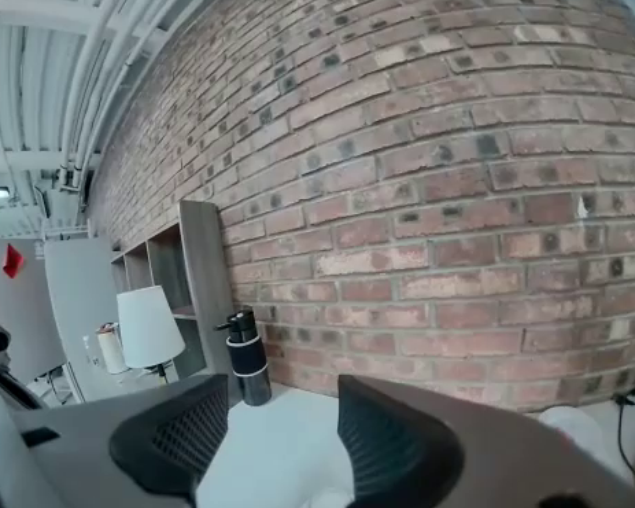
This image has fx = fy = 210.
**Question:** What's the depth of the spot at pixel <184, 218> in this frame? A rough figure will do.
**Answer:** The spot at pixel <184, 218> is at a depth of 19 in.

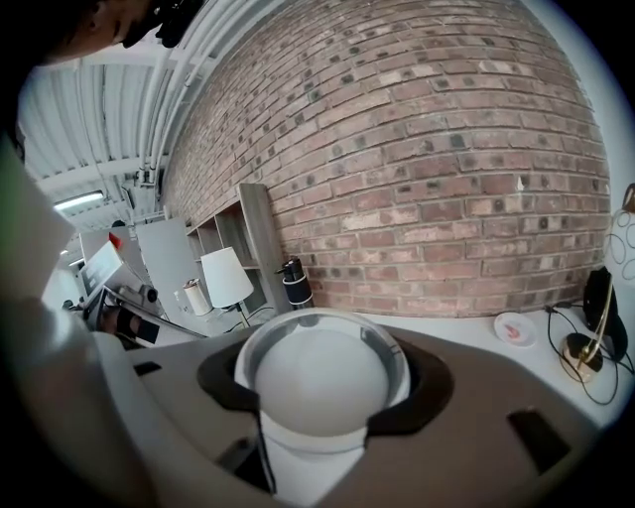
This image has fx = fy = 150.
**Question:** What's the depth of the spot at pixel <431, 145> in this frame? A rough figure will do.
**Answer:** The spot at pixel <431, 145> is at a depth of 11 in.

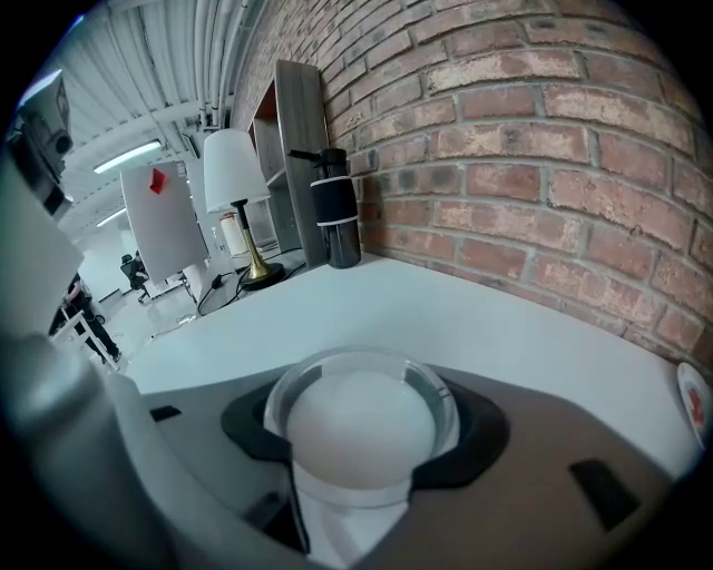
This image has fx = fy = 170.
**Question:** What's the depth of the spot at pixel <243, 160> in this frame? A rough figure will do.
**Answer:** The spot at pixel <243, 160> is at a depth of 11 in.

